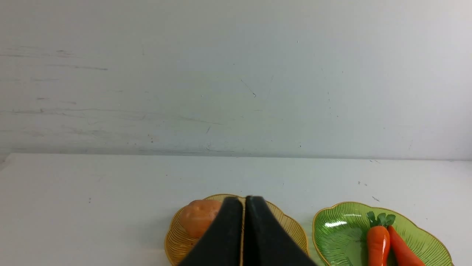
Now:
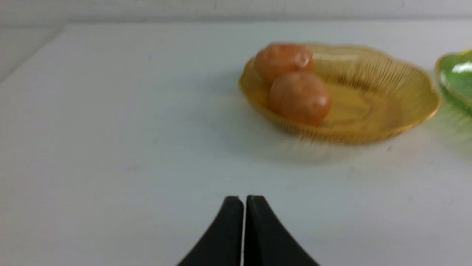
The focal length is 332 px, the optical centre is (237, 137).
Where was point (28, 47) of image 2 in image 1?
out of view
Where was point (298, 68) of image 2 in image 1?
hidden
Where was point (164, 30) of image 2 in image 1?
[104, 165]
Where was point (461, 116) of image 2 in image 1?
out of view
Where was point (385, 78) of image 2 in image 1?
hidden
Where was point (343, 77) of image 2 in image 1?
hidden
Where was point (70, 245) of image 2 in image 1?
out of view
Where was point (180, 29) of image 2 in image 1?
[119, 164]
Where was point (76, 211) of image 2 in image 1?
out of view
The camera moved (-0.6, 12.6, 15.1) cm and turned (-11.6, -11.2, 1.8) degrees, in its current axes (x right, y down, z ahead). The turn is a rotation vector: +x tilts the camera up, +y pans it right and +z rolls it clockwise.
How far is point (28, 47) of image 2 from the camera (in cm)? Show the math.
In image 1: out of view, so can't triangulate
Estimated depth ~ 61.9 cm
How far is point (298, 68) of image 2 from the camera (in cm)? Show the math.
In image 1: hidden, so can't triangulate
Estimated depth ~ 45.5 cm
